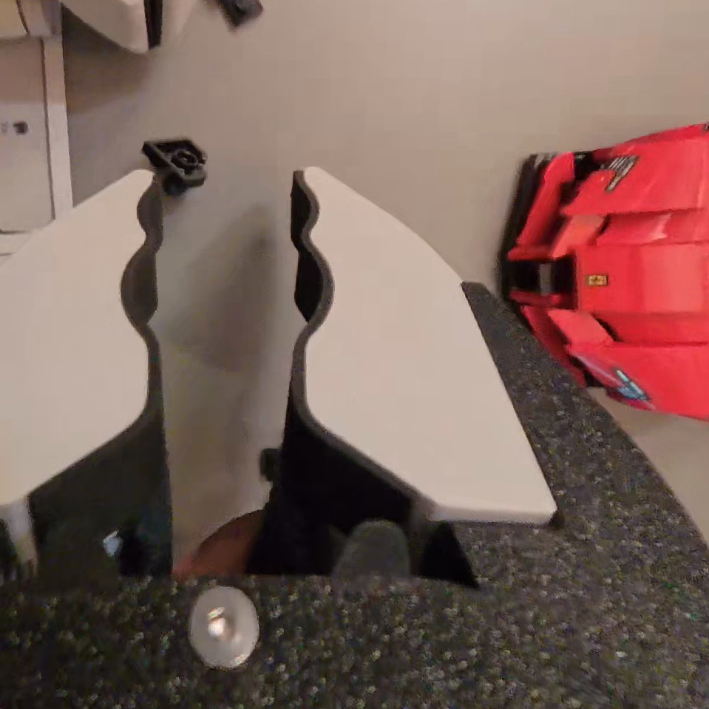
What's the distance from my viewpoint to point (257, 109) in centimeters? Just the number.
14.7
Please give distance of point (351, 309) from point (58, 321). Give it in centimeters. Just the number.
4.3
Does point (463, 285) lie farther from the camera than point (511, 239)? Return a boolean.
False
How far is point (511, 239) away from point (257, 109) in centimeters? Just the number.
7.7
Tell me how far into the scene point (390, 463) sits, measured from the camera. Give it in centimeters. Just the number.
7.4
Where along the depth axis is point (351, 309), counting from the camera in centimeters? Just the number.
9.1
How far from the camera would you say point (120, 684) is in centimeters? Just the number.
5.1
